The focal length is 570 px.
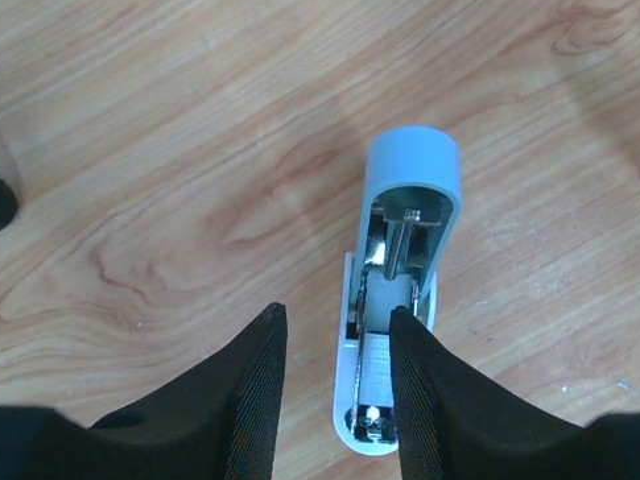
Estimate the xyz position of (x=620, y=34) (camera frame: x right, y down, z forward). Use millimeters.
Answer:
(99, -67, 183)

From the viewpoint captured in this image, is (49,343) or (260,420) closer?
(260,420)

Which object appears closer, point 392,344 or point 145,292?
point 392,344

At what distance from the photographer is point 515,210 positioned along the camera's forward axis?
7.37 inches

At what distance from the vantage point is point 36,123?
19.3cm

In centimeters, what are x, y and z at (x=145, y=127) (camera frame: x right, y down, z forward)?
(-5.8, -3.7, 19.2)

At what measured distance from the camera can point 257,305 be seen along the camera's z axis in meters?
0.192

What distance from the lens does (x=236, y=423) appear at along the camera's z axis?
7.8 centimetres

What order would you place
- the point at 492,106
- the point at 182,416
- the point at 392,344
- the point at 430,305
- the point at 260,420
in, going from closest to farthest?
the point at 182,416 < the point at 260,420 < the point at 392,344 < the point at 430,305 < the point at 492,106

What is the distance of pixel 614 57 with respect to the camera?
18.4cm

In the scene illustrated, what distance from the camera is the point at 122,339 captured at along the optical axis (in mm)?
195

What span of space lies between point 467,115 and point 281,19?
69 millimetres

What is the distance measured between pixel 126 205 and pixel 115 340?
0.152 ft

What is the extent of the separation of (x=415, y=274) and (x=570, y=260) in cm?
6.1

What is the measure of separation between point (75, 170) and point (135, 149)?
0.021m

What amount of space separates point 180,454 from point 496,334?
15.6 centimetres

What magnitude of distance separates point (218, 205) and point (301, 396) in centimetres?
7.0

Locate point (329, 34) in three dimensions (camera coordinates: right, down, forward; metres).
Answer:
(0.003, -0.067, 0.188)

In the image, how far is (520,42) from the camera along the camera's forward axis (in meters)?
0.185

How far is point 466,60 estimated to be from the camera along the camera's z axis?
0.186 metres

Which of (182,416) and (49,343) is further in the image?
(49,343)

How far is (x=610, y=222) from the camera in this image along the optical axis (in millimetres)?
186

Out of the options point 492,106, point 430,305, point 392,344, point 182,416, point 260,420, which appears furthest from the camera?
point 492,106
